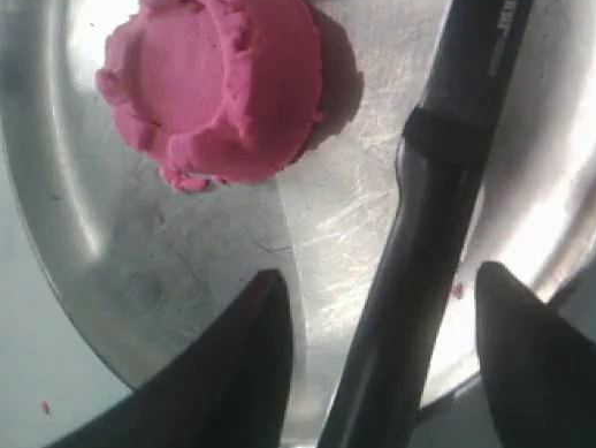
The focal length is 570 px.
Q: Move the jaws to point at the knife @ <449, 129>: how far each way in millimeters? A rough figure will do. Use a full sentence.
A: For the TCP to aim directly at the knife @ <449, 129>, the required in-plane correction is 19 millimeters to the right and 39 millimeters up.
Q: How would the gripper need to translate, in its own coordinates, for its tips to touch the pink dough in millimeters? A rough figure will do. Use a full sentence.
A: The gripper-frame move from the fingertips to the pink dough is 43 millimeters to the left, 44 millimeters up and 62 millimeters forward.
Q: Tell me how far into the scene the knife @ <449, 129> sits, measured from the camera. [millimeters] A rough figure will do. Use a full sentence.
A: By my estimate, the knife @ <449, 129> is 124 millimeters from the camera.
